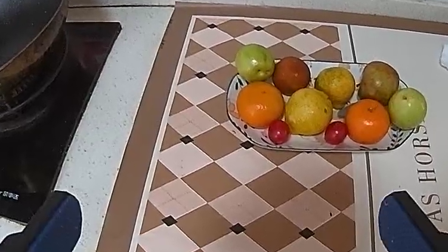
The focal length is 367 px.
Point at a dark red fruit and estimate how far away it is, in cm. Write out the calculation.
Position in the image: (292, 74)
Opposite edges: (273, 83), (307, 66)
Apparent size = √((307 - 273)² + (83 - 66)²) = 38 px
Physical size ≈ 5.4 cm
Depth = focal length · physical size / apparent size = 367 · 5.4 / 38 = 52.2 cm
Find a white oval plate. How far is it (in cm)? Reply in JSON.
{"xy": [396, 144], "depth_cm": 45.2}
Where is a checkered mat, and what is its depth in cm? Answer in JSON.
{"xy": [238, 219], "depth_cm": 42.7}
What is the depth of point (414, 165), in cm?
45.9
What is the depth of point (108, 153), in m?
0.49
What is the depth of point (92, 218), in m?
0.43
